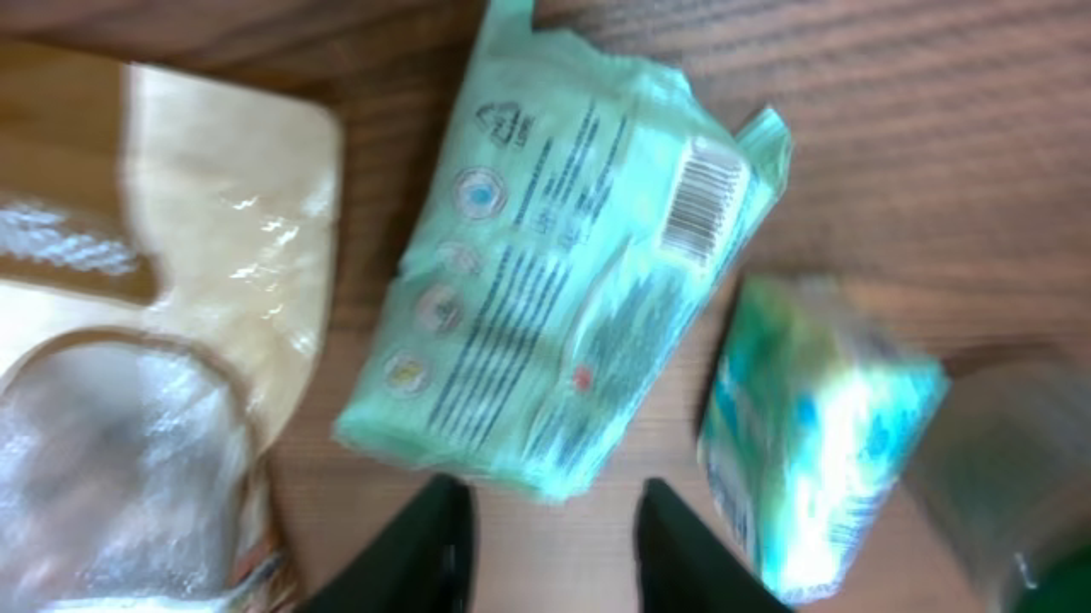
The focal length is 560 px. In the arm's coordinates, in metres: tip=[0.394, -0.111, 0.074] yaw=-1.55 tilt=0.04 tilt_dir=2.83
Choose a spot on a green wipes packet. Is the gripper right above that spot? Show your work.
Green wipes packet: at (600, 196)
Going straight down, the gripper lands at: (547, 327)
Offset right in the picture ≈ 0.012 m
Offset up in the picture ≈ 0.038 m
Picture right, in the arm's axes = (cos(yaw), sin(yaw)) = (cos(-1.55), sin(-1.55)) = (0.021, -1.000)
Picture up, in the arm's axes = (-sin(yaw), cos(yaw)) = (1.000, 0.021)
Move = offset right × picture right + offset up × picture up = 0.012 × (0.021, -1.000) + 0.038 × (1.000, 0.021) = (0.038, -0.011) m
Goal = tip + move = (0.394, -0.111) + (0.038, -0.011) = (0.432, -0.122) m
Length of the move = √(0.038² + (-0.011)²) = 0.040 m
Lined up (within 0.02 m)? 0.040 ≥ 0.02, so no
